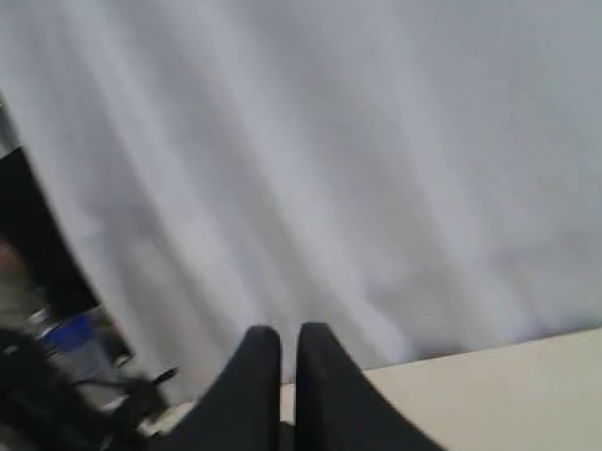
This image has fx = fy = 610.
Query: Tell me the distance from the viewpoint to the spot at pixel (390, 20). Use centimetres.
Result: 67.7
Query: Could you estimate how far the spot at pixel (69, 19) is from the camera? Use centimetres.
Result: 82.9
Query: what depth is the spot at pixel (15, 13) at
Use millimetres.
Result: 841
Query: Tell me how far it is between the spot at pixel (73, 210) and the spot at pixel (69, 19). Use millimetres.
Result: 282
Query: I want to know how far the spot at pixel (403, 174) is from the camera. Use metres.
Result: 0.739
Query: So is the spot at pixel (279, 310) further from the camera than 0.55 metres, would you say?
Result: yes
